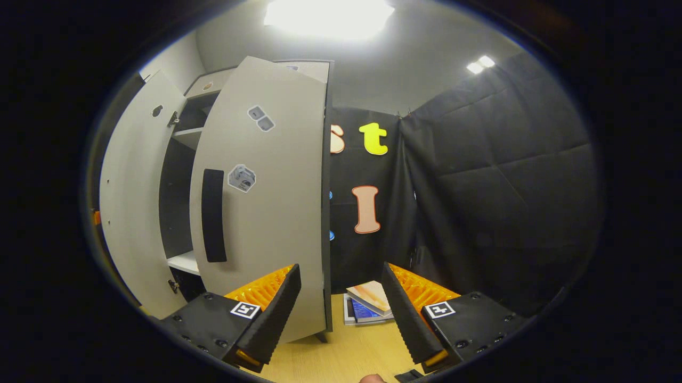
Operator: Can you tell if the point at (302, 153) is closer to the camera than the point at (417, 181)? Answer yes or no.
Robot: yes
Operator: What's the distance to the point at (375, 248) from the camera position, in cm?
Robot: 106 centimetres
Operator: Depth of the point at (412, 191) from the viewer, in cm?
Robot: 108 centimetres
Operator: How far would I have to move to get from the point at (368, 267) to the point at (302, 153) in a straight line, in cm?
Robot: 99 centimetres
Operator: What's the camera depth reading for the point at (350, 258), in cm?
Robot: 103 centimetres
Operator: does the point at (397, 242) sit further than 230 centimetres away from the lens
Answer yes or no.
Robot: no
